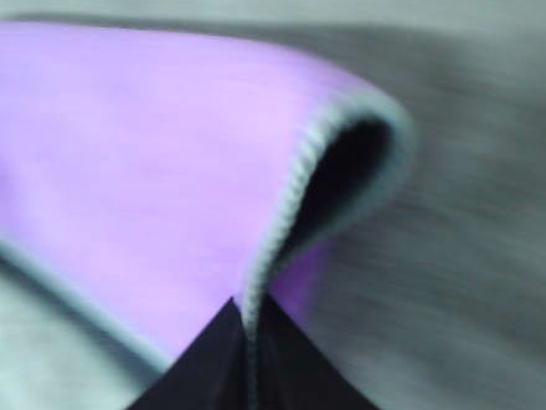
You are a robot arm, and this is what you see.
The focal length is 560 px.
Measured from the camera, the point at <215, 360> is 9.4 cm away.
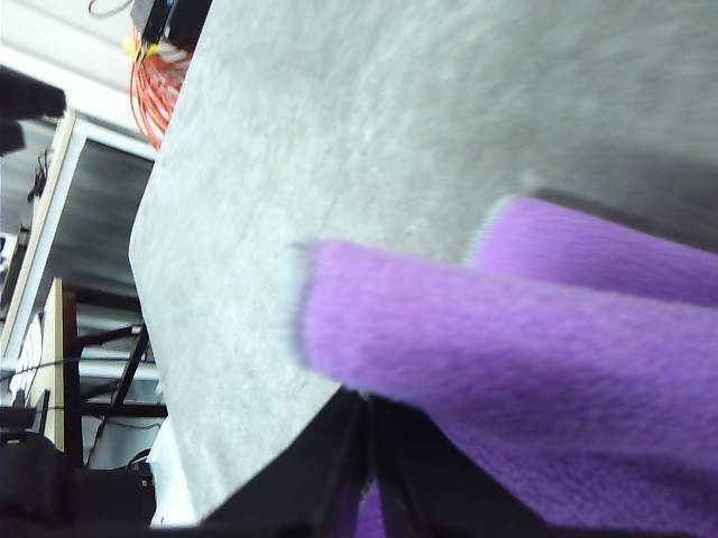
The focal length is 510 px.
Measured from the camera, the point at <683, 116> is 15.3 cm away.
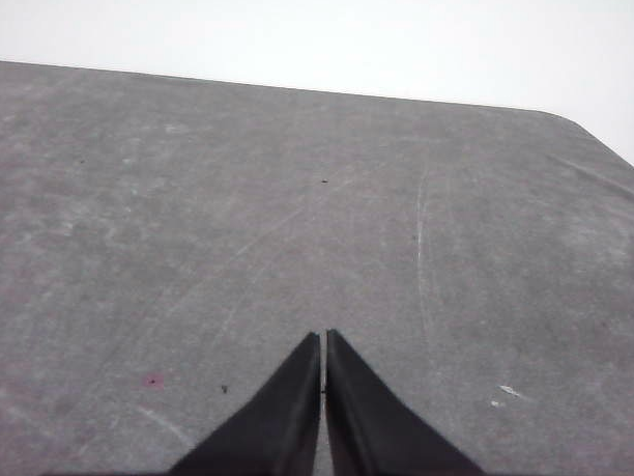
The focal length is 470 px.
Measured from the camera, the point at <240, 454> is 7.1 cm away.
